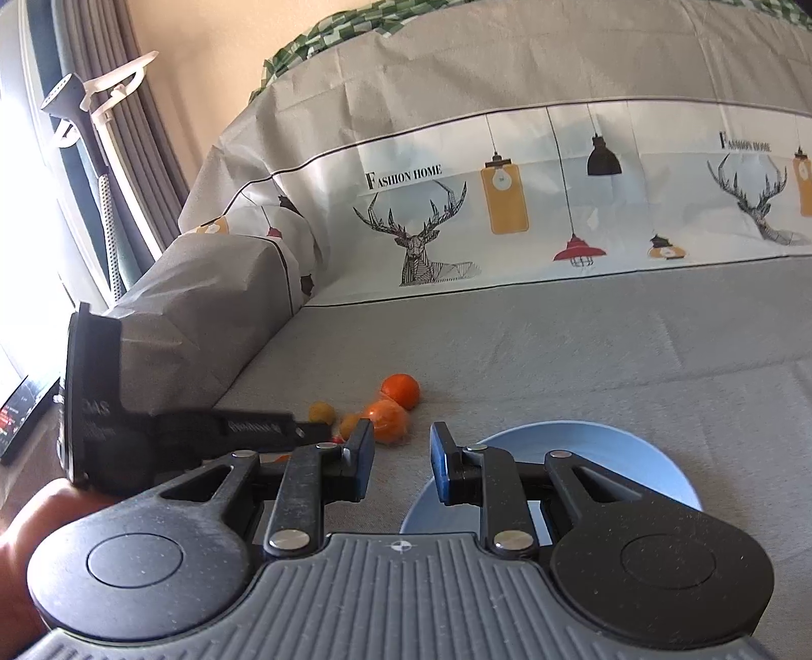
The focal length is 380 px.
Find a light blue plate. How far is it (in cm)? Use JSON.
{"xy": [618, 450], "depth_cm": 23.1}
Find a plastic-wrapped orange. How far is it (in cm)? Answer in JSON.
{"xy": [387, 416], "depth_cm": 31.9}
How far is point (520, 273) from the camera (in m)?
0.51
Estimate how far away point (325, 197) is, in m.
0.61
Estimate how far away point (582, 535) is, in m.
0.06
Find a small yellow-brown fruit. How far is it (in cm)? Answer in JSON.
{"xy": [319, 411], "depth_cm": 36.4}
